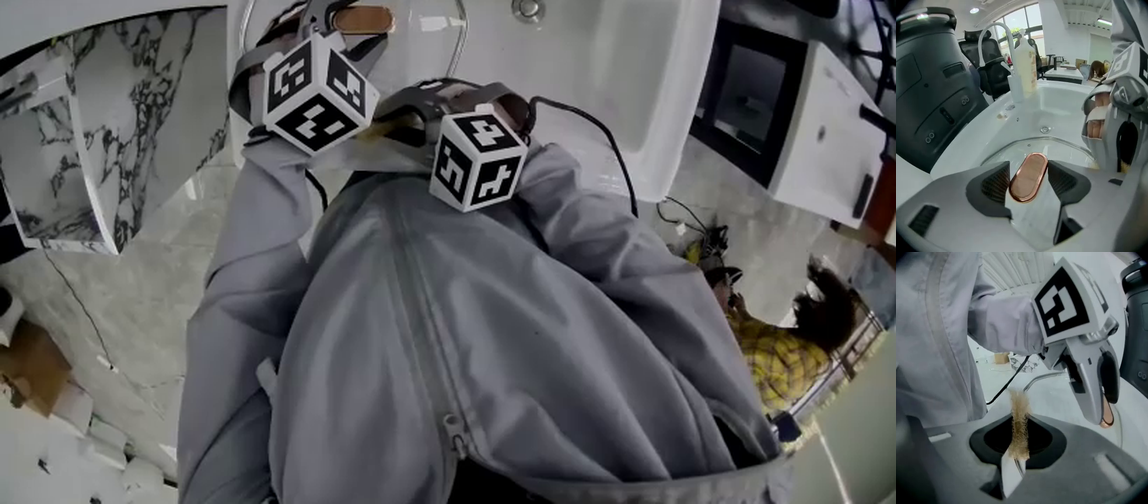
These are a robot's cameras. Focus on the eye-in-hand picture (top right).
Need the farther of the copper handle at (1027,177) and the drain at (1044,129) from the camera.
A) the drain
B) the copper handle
A
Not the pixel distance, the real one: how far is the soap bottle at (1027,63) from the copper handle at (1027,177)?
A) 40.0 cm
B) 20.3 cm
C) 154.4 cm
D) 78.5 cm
A
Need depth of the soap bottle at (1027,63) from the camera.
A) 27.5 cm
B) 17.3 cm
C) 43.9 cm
A
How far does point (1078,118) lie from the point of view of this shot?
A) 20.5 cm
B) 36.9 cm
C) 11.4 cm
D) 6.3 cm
B
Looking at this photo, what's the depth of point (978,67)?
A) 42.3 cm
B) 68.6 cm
A
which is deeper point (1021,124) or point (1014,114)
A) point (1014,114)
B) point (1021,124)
B
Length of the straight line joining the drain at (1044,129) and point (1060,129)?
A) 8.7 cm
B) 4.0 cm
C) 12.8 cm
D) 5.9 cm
A
